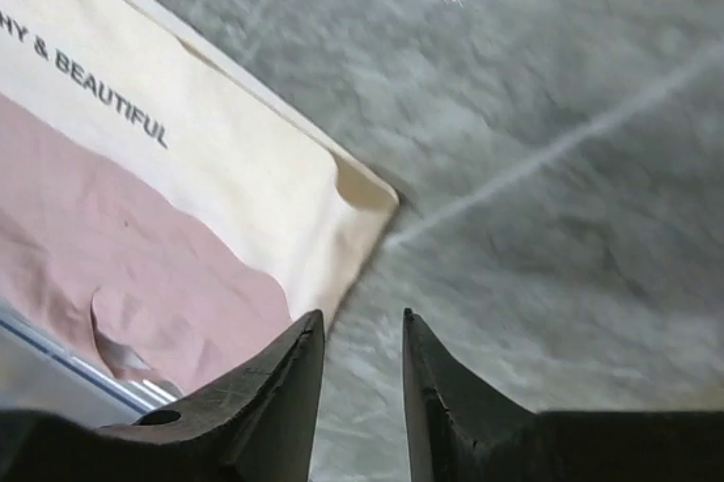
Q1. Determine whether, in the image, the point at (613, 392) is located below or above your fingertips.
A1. Below.

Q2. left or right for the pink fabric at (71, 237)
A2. Left.

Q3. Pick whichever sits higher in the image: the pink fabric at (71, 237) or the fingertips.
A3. The pink fabric at (71, 237).

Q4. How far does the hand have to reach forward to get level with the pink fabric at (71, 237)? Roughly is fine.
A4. 10 cm.

